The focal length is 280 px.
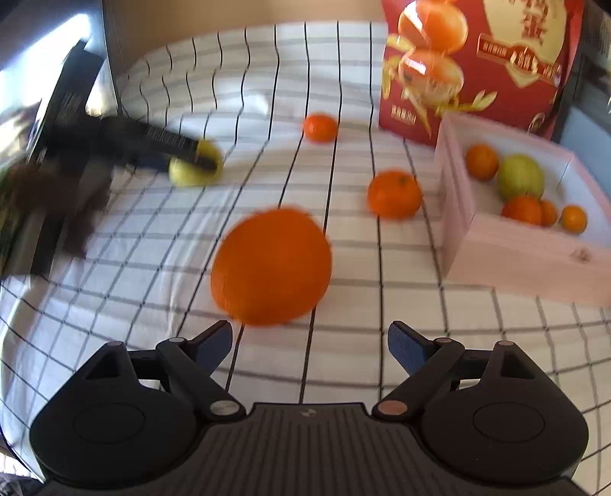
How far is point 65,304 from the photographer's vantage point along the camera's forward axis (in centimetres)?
20.4

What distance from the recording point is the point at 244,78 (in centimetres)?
34.3

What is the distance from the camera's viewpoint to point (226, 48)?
0.35 m

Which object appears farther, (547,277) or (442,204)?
(442,204)

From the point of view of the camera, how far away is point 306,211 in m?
0.26

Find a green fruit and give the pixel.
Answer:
(520,177)

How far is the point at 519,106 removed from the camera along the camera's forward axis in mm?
233

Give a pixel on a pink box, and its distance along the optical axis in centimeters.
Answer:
(516, 263), 16.5 centimeters

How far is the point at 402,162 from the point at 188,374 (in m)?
0.32

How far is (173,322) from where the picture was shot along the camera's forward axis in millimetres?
191

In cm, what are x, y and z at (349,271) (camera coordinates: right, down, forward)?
(3.1, 1.1, 21.4)

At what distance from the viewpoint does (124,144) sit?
0.533 ft

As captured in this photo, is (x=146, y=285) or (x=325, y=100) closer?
(x=146, y=285)

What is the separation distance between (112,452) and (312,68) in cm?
46.5

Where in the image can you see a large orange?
(271,267)

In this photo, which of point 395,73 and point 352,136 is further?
point 352,136

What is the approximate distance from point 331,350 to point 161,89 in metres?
0.46

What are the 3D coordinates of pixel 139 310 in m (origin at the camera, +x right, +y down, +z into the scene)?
(-0.135, 0.043, 0.199)

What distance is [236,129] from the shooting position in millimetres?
361

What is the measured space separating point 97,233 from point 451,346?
1.170 feet
